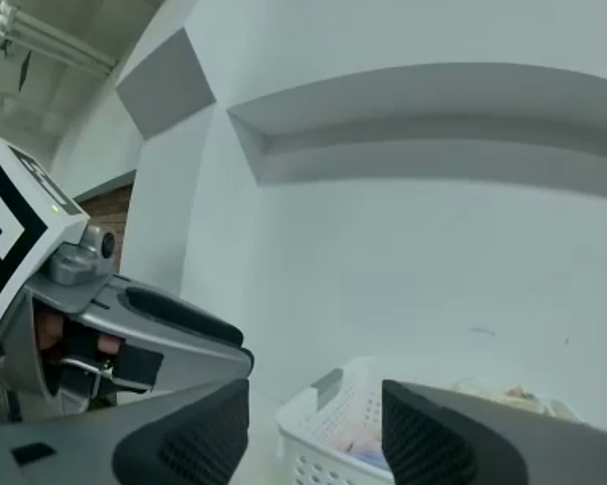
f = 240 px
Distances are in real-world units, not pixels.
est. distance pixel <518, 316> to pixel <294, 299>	463mm
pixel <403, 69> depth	352mm
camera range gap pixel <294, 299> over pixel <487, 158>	161mm
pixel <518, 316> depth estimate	325mm
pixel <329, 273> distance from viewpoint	521mm
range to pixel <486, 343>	344mm
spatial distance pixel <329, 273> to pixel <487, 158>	404mm
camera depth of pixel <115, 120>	1151mm
